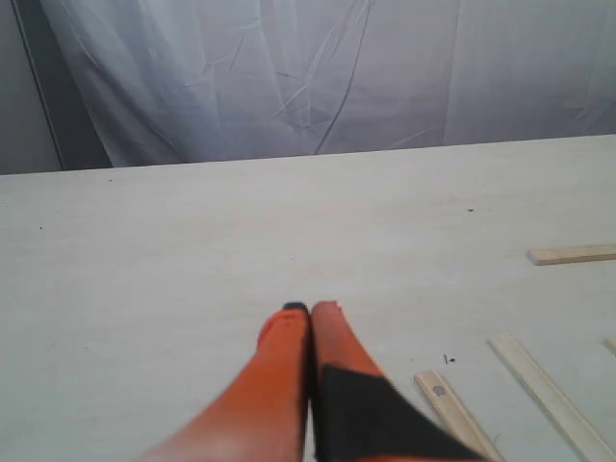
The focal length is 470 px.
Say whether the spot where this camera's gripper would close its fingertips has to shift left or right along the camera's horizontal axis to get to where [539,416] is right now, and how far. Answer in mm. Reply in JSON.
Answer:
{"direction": "right", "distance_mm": 150}

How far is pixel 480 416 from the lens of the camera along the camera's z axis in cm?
31.3

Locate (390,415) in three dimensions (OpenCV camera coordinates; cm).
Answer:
(1.2, 3.0, 7.0)

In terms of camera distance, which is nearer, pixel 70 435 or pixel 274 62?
pixel 70 435

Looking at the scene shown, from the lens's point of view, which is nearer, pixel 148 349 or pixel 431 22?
pixel 148 349

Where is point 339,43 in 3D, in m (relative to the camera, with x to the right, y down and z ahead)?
(0.053, -0.266, 0.762)

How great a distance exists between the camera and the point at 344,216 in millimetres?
546

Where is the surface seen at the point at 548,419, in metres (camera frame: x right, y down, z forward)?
(0.157, 0.136, 0.311)

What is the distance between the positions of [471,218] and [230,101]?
0.463m

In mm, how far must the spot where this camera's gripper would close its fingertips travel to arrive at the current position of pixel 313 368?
20

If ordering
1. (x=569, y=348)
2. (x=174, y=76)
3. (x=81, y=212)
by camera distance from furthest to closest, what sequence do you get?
(x=174, y=76) → (x=81, y=212) → (x=569, y=348)

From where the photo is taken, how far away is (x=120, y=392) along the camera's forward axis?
0.336 m

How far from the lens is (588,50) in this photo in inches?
31.52

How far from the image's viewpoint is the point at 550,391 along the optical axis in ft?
1.077

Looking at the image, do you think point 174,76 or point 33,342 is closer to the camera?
point 33,342

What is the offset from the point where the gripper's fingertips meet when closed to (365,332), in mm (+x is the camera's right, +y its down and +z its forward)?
(45, 67, 261)

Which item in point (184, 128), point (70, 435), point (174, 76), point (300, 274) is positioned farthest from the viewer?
point (184, 128)

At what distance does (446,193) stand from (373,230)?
0.429ft

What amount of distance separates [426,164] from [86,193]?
45.7 cm

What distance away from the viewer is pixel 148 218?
1.809 ft

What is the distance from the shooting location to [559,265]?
1.491 feet

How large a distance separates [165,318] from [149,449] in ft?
0.398

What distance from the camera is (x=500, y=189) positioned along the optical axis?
0.596m

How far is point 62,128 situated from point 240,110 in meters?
0.367

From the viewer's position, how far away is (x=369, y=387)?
7.9 cm

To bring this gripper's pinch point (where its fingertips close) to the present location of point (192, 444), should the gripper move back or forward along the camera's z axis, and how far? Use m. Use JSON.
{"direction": "back", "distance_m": 0.058}

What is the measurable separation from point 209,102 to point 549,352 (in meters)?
0.643
